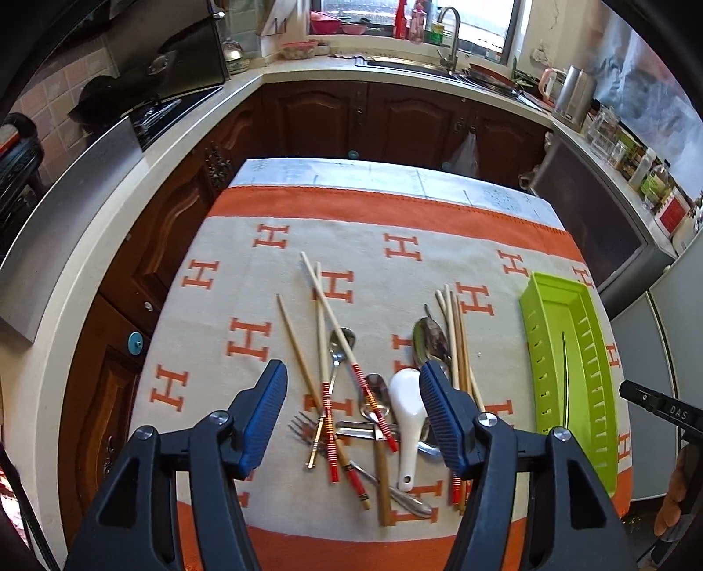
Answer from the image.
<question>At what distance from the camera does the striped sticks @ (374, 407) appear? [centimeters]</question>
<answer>About 23 centimetres.</answer>
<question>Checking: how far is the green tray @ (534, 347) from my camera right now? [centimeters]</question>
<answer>About 27 centimetres.</answer>
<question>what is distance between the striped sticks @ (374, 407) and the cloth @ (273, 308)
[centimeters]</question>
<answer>About 15 centimetres.</answer>
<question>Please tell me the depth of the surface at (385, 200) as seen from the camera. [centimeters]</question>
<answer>About 40 centimetres.</answer>
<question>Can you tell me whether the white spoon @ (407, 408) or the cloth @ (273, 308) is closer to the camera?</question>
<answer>The white spoon.</answer>
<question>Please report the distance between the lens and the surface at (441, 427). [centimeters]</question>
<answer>About 9 centimetres.</answer>
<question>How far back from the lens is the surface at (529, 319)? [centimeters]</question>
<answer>About 28 centimetres.</answer>
